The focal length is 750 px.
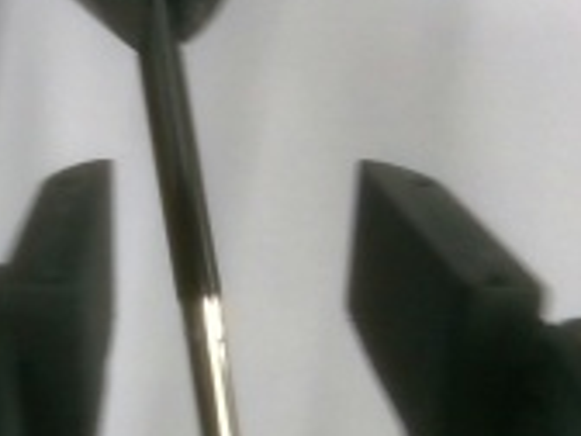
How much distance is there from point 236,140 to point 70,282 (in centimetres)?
14.8

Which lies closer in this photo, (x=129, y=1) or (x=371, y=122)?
(x=129, y=1)

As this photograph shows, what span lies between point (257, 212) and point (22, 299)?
0.501 feet

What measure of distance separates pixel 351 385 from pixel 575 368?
0.554 feet

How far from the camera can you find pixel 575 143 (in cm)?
28.1

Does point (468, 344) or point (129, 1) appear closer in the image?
point (468, 344)

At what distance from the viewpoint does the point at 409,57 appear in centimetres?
24.7

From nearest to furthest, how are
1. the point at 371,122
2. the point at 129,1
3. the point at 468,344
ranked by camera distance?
the point at 468,344 < the point at 129,1 < the point at 371,122

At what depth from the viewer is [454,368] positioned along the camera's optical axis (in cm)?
8.1

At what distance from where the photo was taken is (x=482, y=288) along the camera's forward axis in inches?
3.07

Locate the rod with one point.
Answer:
[188, 275]

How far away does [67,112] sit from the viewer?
0.193 metres

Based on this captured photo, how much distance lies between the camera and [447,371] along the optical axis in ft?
0.268

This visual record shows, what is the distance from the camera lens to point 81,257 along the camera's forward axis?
7.7 cm

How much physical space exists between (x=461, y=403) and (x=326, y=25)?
16.8cm

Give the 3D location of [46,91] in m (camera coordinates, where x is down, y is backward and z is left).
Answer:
(-0.033, -0.190, 0.064)

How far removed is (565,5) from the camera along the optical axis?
278 mm

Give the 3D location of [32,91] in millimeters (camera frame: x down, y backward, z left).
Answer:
(-33, -188, 68)
